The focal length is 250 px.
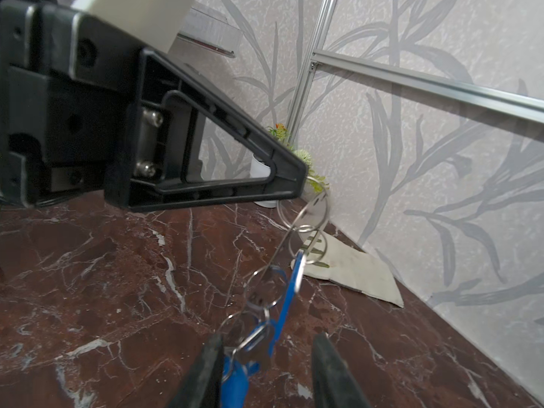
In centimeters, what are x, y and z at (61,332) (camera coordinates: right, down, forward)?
(-25.5, 14.6, 30.3)

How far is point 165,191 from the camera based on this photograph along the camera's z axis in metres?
0.112

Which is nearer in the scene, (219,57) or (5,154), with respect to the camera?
(5,154)

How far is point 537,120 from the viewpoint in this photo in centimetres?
41.9

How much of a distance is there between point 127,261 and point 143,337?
0.449 feet

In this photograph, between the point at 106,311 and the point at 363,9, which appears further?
the point at 363,9

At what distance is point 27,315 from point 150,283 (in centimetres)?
14.2

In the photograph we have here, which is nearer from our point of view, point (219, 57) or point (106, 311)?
point (106, 311)

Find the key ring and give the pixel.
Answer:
(317,206)

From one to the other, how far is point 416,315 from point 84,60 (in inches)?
24.09

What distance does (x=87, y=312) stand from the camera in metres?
0.330

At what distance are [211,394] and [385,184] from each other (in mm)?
671

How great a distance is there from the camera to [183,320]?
0.363m

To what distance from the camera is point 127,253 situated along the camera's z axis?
431mm

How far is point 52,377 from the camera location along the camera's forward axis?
265 millimetres

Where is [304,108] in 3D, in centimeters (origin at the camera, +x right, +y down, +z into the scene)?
(10.7, -29.9, 85.6)

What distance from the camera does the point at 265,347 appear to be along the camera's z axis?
9.2cm

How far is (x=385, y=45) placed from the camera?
25.08 inches

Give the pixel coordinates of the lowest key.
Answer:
[234, 387]
